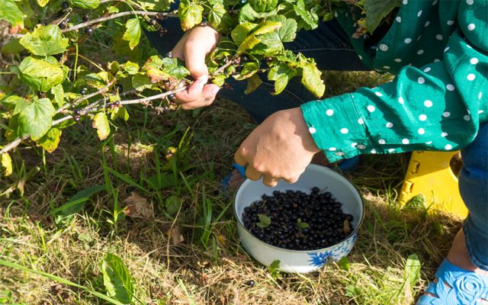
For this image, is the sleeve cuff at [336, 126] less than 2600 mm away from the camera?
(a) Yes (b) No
a
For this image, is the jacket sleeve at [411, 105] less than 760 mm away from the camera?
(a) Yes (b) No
b
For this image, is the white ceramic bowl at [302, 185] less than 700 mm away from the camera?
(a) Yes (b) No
b
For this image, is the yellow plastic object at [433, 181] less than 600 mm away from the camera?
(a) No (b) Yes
a
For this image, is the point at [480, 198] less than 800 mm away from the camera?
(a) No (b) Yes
a
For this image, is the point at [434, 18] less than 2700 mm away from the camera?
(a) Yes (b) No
a
